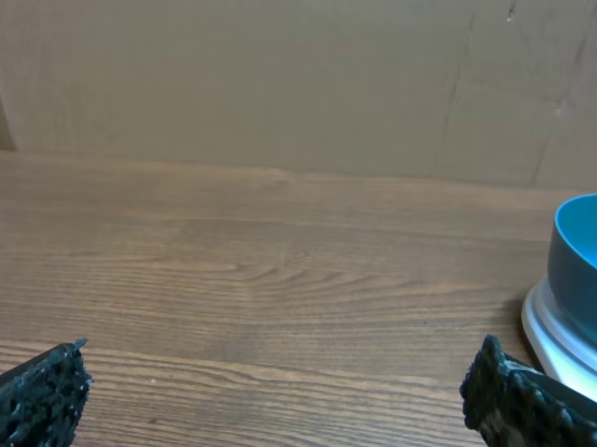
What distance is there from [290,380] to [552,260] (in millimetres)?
205

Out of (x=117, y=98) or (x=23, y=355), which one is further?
(x=117, y=98)

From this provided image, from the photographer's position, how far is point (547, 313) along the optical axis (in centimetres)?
30.3

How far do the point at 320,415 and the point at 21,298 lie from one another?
27.2cm

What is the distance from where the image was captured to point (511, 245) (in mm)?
452

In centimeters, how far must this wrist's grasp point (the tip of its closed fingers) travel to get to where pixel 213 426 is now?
18.9

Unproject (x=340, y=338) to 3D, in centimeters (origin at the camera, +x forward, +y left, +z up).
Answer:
(32.1, -3.3, -9.1)

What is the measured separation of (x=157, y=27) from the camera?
527mm

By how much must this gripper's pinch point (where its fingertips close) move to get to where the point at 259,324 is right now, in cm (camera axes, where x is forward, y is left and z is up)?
(23.3, 2.8, -4.9)

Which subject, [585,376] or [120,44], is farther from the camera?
[120,44]

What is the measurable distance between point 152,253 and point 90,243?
0.07m

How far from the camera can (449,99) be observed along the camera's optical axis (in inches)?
21.82

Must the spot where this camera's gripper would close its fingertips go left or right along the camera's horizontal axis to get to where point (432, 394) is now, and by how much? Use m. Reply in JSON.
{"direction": "right", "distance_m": 0.096}

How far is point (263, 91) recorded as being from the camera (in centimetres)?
56.2

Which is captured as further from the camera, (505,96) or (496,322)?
(505,96)

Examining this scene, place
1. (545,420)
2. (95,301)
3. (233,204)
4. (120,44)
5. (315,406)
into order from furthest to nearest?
(120,44), (233,204), (95,301), (315,406), (545,420)

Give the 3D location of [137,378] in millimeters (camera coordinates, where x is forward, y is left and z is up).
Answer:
(277, 113, -108)

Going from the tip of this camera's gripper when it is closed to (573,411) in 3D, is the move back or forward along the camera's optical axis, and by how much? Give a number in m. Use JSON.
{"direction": "back", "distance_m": 0.028}

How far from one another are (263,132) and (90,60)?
0.853 feet

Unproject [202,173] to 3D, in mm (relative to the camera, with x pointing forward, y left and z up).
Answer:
(580, 139, 73)

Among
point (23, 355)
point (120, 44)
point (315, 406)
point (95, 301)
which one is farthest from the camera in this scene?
point (120, 44)

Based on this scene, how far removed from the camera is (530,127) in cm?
56.7

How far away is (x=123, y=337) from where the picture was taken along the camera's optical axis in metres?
0.31

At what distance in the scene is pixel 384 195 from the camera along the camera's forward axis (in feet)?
1.79

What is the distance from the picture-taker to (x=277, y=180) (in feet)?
1.87

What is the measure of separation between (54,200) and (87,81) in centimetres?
19.2

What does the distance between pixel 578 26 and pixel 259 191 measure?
17.53 inches
